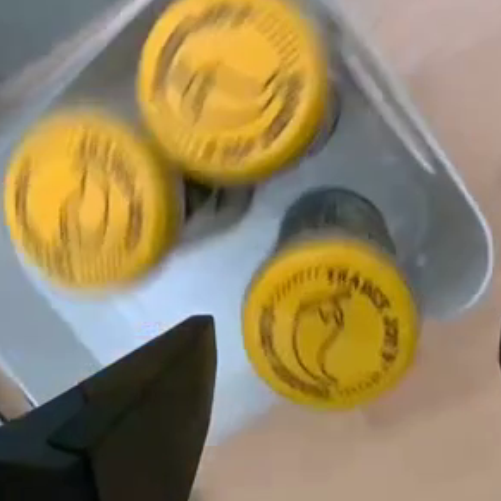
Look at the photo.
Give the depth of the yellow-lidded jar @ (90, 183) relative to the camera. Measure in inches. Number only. 5.7
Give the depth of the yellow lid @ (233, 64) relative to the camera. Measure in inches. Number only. 5.4
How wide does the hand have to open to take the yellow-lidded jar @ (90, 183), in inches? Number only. 1.9
